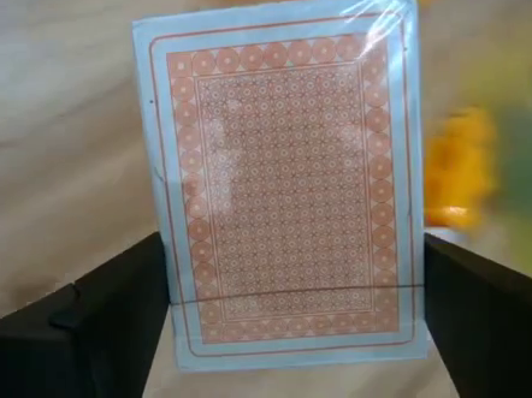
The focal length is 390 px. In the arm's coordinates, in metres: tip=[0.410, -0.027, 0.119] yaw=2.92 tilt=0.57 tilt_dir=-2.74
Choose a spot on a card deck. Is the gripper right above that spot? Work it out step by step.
Card deck: pixel (288, 174)
Going straight down, the gripper lands at: (296, 253)
Gap right in the image ≈ -0.013 m
Gap up in the image ≈ 0.023 m
Image right, in the arm's axes = (cos(yaw), sin(yaw)) = (cos(2.92), sin(2.92)) = (-0.976, 0.220)
Image up, in the arm's axes = (-sin(yaw), cos(yaw)) = (-0.220, -0.976)
Move = gap right · image right + gap up · image up = -0.013 · (-0.976, 0.220) + 0.023 · (-0.220, -0.976) = (0.008, -0.025) m
New position = tip + move = (0.410, -0.027) + (0.008, -0.025) = (0.418, -0.052) m
Length of the move = √(0.008² + (-0.025)²) = 0.026 m
Lined up (within 0.02 m)? 0.026 ≥ 0.02, so no
